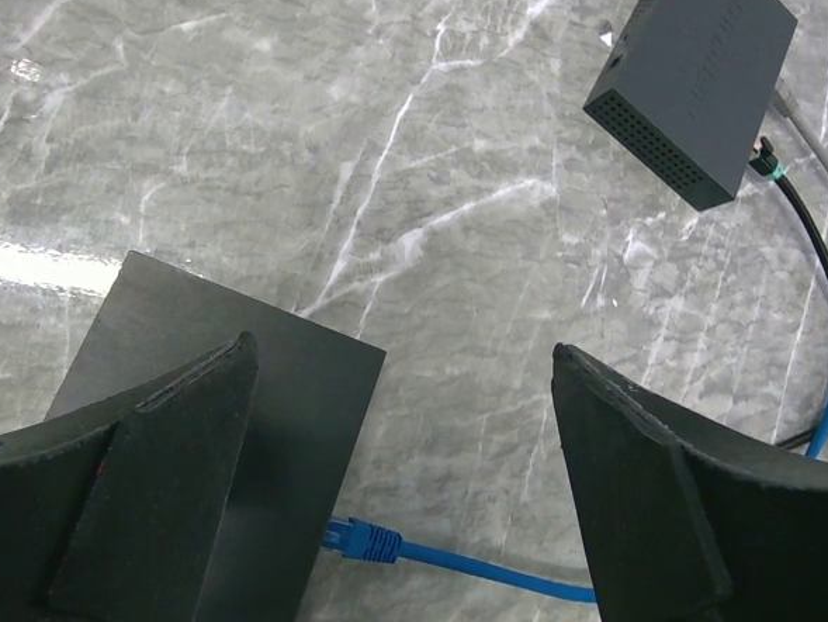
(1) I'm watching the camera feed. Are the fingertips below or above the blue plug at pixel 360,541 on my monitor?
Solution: above
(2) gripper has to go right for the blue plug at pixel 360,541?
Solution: no
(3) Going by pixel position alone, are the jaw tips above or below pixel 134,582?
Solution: above
